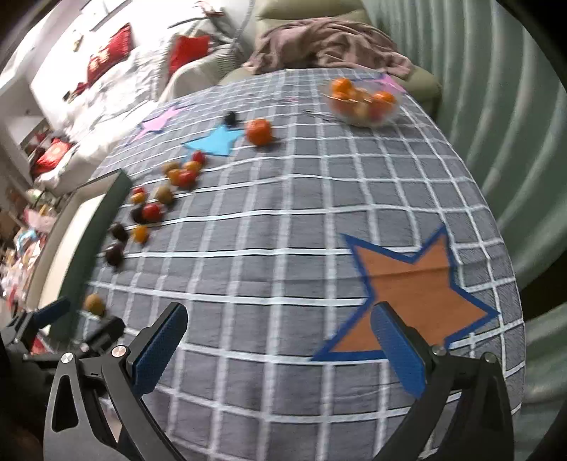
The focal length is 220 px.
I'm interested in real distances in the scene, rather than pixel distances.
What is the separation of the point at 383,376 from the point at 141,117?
4.751 feet

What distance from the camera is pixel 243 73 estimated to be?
0.73 m

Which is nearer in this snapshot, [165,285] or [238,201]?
[165,285]

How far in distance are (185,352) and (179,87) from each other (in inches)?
42.71

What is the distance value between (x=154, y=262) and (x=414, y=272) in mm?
243

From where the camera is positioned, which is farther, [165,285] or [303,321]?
[165,285]

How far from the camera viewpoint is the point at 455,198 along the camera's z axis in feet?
0.57

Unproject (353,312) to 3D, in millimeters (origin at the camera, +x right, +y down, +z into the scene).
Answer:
(54, 50, 143)

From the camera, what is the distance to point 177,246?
20.7 cm

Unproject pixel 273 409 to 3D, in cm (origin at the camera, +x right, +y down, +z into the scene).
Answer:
(-0.3, 11.2, 11.5)

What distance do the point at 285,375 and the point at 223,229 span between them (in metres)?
0.14

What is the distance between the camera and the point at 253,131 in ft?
0.83

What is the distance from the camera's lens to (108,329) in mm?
116

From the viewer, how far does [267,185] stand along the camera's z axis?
0.23 meters

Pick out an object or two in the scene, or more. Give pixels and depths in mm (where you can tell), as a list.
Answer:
- orange star (418, 284): 142 mm
- clear bowl (365, 103)

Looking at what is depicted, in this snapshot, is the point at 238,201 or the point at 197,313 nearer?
the point at 197,313

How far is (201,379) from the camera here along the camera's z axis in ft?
0.44

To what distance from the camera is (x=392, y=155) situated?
22.4cm
